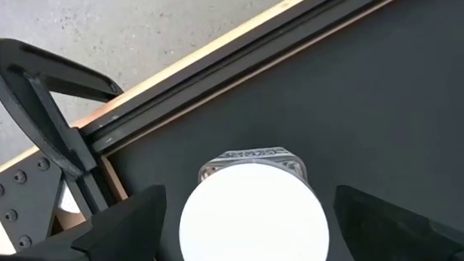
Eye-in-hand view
gap fingertips the white lid (cm)	3.0
